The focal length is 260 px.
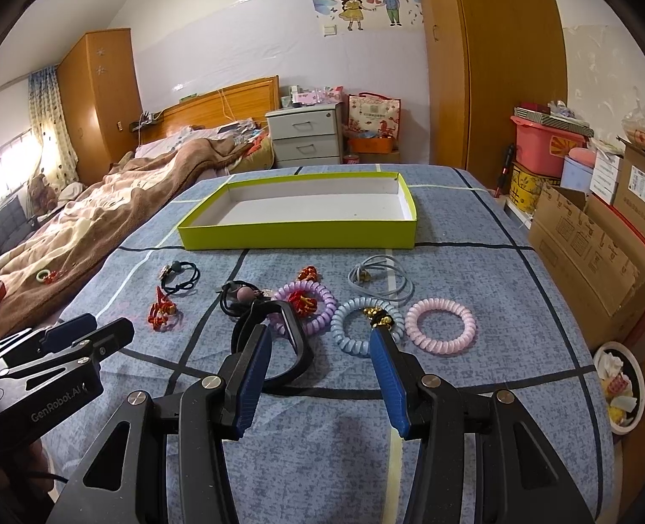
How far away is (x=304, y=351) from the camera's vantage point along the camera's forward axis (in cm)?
15.1

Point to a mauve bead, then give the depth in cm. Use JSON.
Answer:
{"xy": [238, 297], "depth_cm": 21.1}

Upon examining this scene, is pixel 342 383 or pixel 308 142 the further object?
pixel 308 142

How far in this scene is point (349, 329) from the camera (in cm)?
18.6

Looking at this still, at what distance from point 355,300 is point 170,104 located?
2.48 metres

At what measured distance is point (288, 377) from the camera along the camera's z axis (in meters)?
0.15

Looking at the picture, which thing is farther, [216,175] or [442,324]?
[216,175]

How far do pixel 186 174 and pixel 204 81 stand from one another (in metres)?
1.47

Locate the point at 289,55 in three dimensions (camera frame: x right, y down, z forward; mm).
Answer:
(-229, -1467, 1400)

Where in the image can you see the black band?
[298,346]

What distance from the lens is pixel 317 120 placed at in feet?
4.11

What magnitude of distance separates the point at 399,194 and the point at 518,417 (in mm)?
332

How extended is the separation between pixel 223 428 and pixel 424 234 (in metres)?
0.27

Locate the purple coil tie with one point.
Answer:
[317,308]

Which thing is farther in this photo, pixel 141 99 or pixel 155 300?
pixel 141 99

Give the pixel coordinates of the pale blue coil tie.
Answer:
(355, 334)

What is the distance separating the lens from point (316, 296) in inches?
8.27

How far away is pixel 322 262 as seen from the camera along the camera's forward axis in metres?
0.25

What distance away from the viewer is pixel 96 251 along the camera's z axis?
1.542 ft

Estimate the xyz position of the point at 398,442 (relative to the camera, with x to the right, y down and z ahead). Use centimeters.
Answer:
(4.2, 9.9, 11.3)

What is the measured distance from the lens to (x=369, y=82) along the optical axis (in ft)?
4.74
